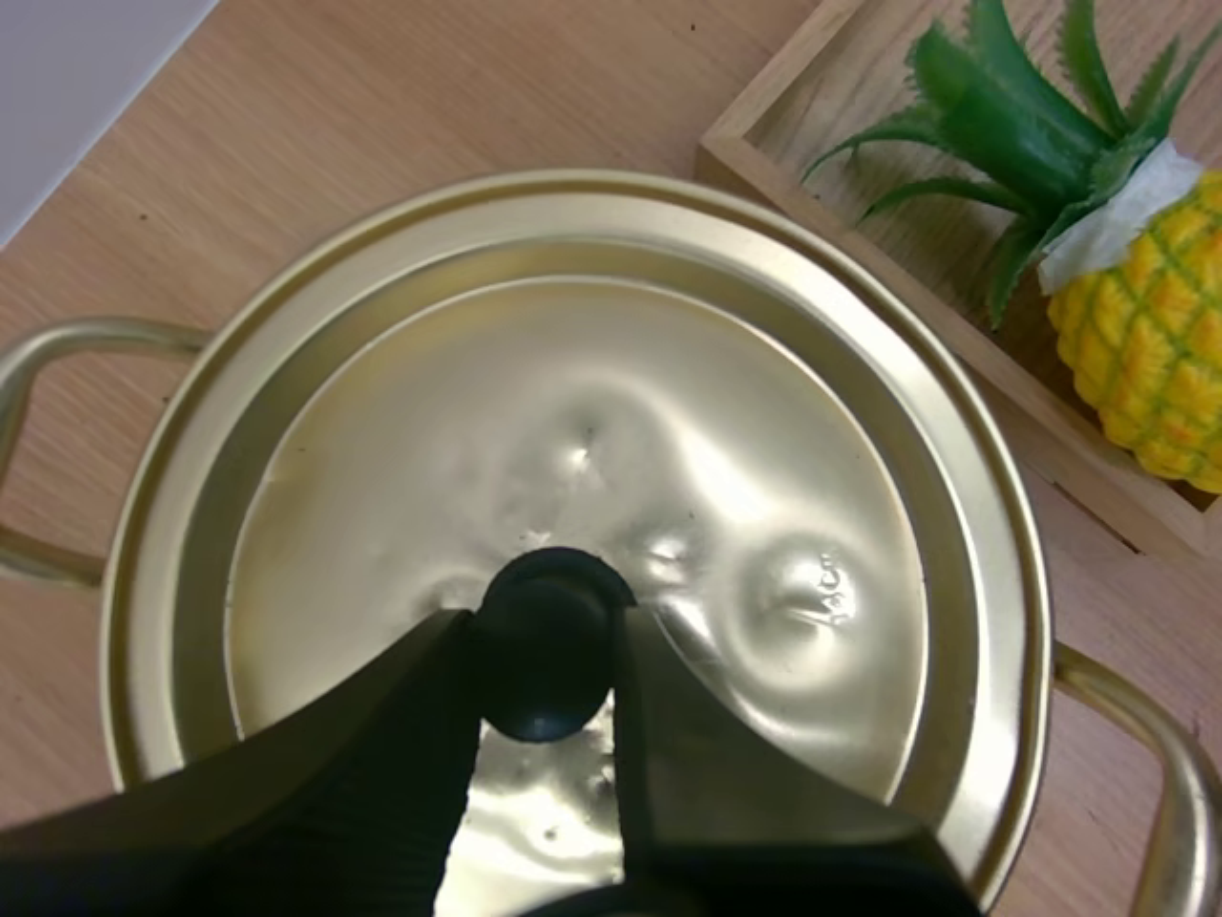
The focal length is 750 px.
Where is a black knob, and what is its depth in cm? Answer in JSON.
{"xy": [548, 635], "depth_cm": 11.8}
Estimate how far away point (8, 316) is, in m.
0.222
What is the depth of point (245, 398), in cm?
13.8
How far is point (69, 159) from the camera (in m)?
0.222
